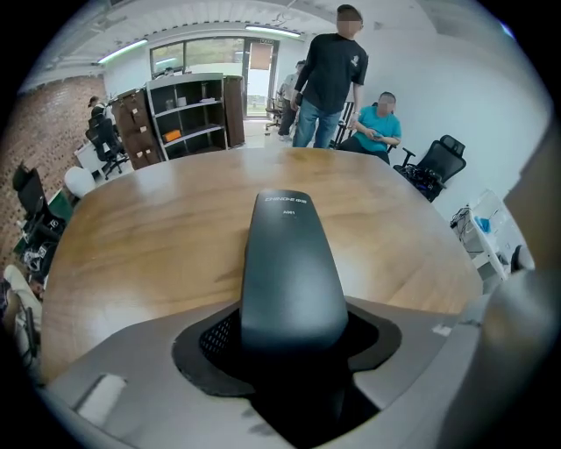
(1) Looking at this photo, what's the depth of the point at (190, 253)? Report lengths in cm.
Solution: around 11.3 cm
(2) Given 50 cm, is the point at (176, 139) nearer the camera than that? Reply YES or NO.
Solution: NO
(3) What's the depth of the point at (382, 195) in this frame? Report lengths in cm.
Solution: around 22.7 cm
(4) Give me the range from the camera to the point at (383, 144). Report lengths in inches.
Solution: around 43.6 in
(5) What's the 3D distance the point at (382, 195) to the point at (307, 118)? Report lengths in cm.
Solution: around 98.5 cm
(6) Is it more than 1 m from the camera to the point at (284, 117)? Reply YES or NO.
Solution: YES
